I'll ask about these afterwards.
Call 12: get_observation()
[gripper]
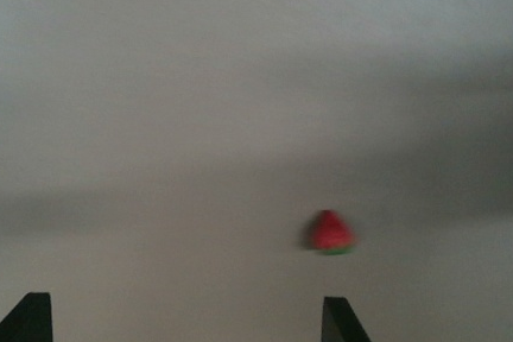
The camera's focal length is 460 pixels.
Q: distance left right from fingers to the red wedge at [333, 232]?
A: 10.8 cm to the right
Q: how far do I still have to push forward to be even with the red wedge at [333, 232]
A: ~22.0 cm
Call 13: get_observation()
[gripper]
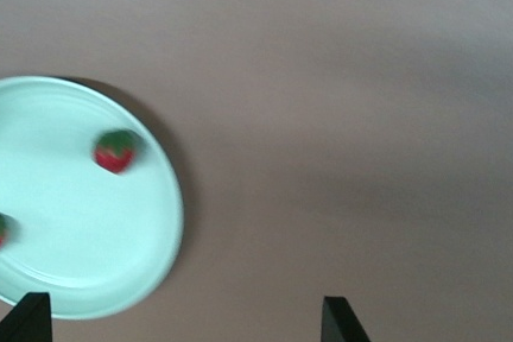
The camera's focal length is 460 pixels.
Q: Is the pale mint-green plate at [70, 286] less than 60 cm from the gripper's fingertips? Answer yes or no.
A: yes
